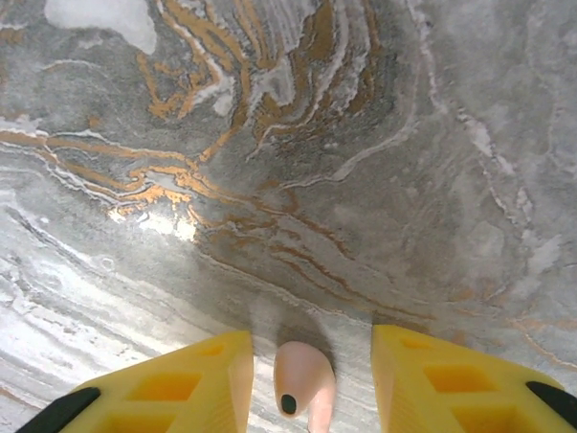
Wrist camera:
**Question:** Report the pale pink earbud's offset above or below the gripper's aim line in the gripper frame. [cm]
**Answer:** 0.3 down

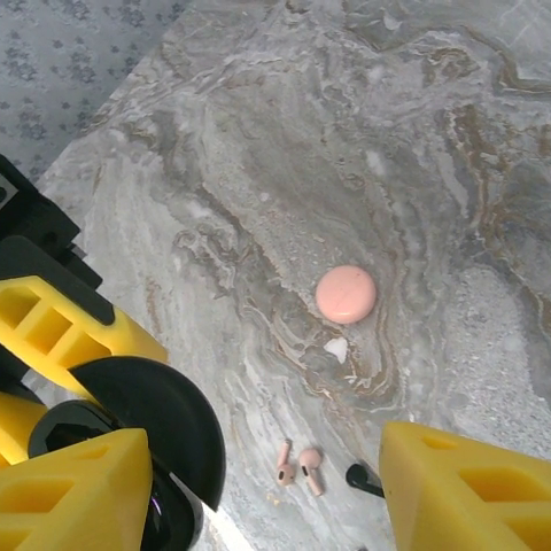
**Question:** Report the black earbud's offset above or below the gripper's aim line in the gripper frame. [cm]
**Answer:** 19.4 down

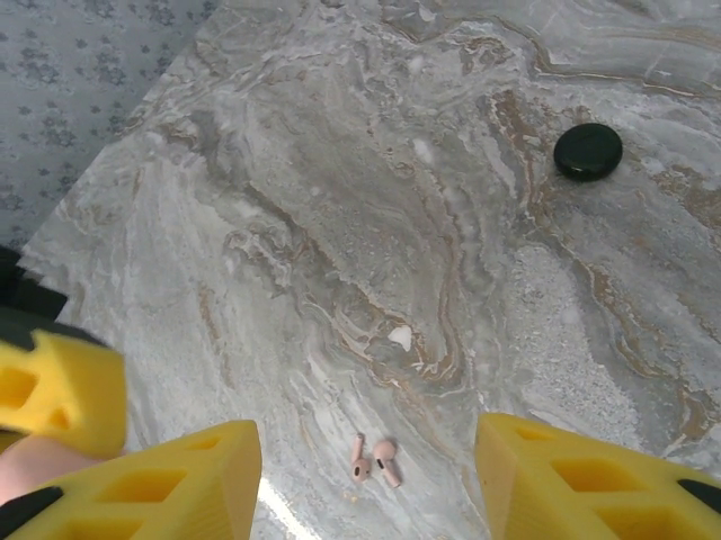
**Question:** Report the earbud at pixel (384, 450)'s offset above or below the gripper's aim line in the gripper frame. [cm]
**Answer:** 18.9 down

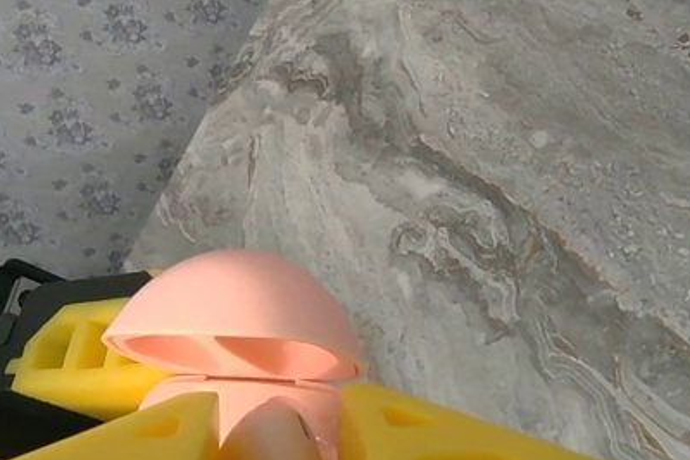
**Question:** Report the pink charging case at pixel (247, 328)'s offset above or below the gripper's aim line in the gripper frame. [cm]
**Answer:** 0.7 up

